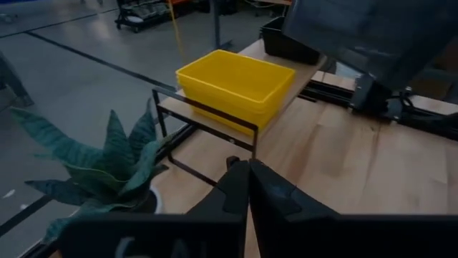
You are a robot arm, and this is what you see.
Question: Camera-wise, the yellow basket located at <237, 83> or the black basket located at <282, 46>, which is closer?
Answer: The yellow basket.

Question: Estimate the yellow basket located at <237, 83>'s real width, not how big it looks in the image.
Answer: 15.7 centimeters.

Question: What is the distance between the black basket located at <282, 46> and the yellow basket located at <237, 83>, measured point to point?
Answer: 20.9 centimeters.

